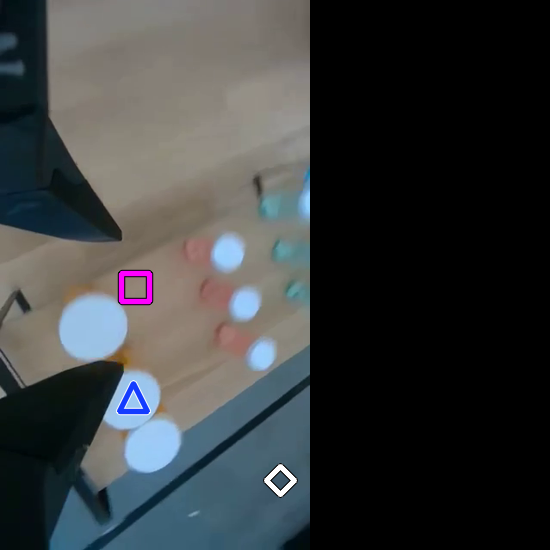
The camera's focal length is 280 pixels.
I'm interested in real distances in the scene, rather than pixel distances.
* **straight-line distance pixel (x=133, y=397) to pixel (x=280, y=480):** 217.8 centimetres
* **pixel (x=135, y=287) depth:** 25.9 centimetres
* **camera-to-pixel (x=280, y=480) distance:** 179.0 centimetres
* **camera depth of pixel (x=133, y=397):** 20.2 centimetres
